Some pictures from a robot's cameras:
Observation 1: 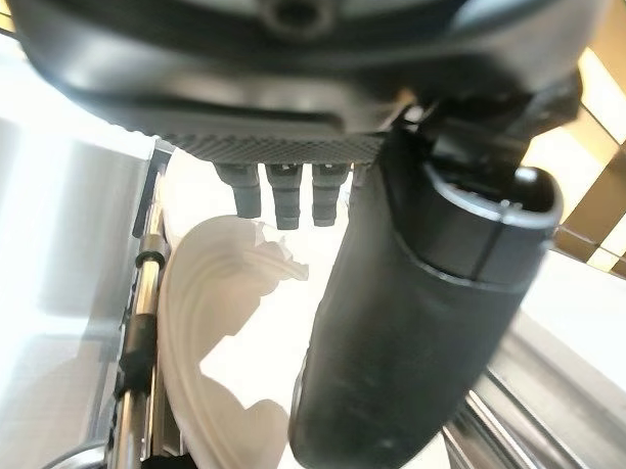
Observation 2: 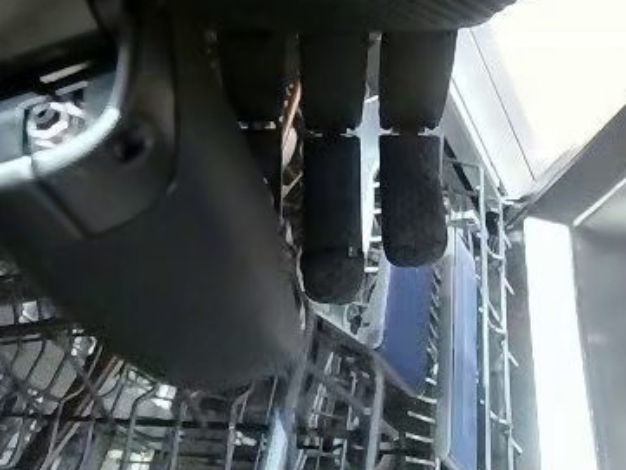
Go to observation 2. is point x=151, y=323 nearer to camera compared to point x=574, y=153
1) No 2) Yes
2

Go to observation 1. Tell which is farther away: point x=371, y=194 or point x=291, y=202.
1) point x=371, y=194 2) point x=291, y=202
2

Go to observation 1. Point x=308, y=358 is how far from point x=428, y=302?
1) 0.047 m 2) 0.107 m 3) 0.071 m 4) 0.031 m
4

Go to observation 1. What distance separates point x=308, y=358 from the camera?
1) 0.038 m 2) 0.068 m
2

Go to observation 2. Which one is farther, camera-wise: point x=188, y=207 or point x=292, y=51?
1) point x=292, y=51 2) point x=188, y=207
1

